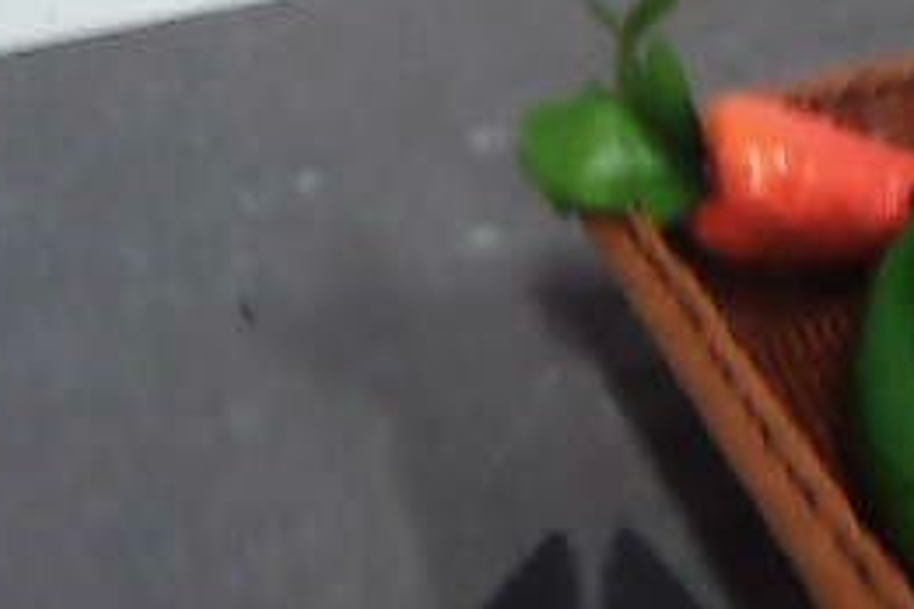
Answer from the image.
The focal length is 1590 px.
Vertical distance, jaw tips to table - 17.4 centimetres
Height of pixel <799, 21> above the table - 0.0 centimetres
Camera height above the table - 25.8 centimetres
